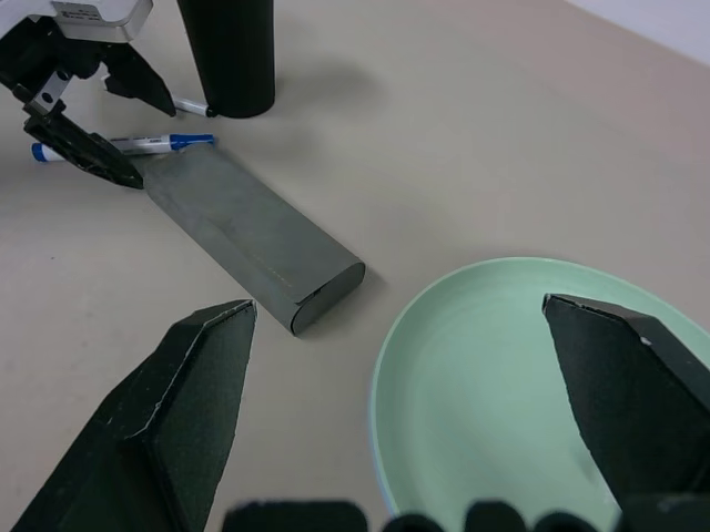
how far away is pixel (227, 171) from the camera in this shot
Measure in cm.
30.3 cm
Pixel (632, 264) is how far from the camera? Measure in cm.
30.0 cm
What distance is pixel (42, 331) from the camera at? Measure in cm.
24.9 cm
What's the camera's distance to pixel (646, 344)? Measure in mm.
71 mm
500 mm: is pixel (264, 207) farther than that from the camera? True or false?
False
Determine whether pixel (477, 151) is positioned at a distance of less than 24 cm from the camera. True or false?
False
